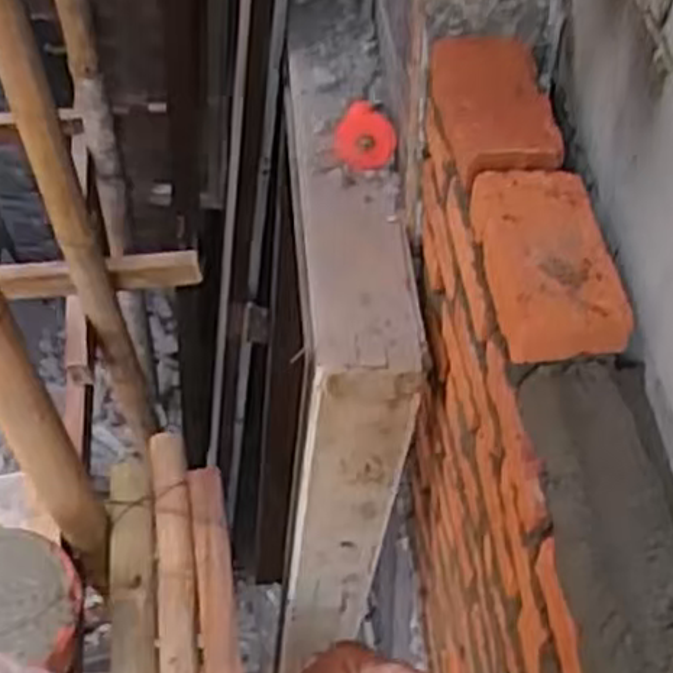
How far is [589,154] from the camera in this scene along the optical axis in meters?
1.04

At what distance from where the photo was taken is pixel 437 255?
3.964ft

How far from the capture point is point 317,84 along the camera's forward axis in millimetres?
1484

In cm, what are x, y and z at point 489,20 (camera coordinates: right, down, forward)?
(17.1, -34.0, 109.6)

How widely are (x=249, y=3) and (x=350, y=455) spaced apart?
0.90 meters

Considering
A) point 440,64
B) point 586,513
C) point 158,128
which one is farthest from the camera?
point 158,128

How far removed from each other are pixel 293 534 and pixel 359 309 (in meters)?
0.40

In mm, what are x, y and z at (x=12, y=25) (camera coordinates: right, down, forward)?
(-503, -478, 1650)

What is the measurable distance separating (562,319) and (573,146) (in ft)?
1.08

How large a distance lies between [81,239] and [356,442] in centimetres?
85.9

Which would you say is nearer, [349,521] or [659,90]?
[659,90]

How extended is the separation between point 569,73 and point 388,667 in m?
0.83

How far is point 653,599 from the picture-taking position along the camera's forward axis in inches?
26.85

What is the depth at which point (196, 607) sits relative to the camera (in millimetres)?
1568

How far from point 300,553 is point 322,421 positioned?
0.32m

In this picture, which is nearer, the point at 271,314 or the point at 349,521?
the point at 349,521

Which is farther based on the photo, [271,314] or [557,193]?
[271,314]

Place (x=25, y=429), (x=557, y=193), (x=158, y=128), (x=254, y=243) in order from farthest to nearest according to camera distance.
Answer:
(x=158, y=128) → (x=254, y=243) → (x=25, y=429) → (x=557, y=193)

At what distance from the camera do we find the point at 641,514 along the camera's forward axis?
28.83 inches

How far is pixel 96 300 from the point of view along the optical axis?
6.692 feet

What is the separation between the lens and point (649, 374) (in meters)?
0.85

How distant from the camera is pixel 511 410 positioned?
843mm

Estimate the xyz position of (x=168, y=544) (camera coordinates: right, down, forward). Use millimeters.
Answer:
(-282, 354, 1617)
